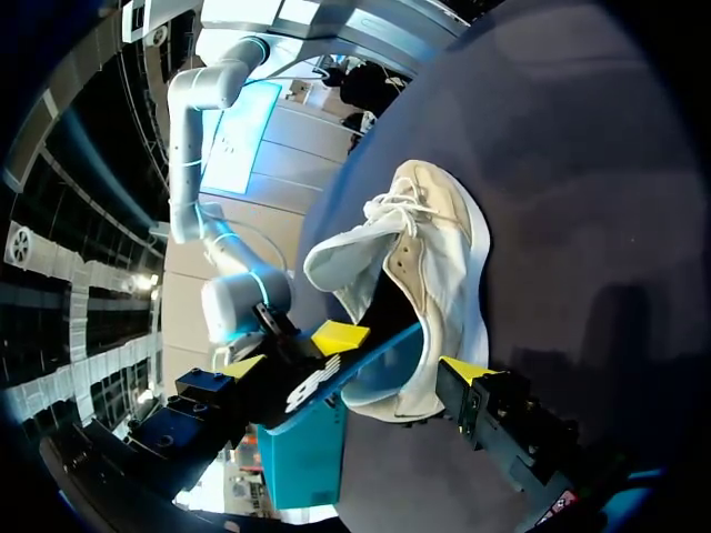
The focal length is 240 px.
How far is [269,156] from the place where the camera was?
87.43 inches

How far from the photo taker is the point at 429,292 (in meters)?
0.16

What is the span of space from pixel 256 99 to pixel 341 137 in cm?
138.2

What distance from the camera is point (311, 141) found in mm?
2448

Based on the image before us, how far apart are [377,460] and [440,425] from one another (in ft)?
0.50

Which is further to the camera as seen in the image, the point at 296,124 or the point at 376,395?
the point at 296,124

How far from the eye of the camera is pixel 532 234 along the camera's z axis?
160 millimetres

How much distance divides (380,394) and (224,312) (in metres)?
0.20

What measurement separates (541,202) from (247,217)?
7.519ft

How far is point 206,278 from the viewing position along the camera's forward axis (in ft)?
6.37

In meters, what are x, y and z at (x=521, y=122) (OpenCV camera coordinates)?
(0.181, -0.161, 0.165)

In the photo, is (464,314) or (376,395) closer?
(376,395)

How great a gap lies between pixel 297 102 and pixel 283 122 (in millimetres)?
607

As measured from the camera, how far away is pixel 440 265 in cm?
17.8

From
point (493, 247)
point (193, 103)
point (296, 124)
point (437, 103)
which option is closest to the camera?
point (493, 247)

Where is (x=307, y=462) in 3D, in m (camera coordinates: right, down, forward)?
(-0.088, 0.360, 0.330)

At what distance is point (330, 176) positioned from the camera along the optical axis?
253.2 centimetres

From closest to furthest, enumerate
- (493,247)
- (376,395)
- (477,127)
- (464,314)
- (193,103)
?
(376,395)
(464,314)
(493,247)
(477,127)
(193,103)

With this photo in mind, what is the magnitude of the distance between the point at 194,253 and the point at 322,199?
173.9cm

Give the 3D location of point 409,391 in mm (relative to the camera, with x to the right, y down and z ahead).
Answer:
(39, 83, 145)

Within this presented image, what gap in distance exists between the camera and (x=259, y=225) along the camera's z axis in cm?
211.0

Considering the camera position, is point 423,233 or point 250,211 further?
point 250,211

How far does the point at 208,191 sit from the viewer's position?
185.0 cm
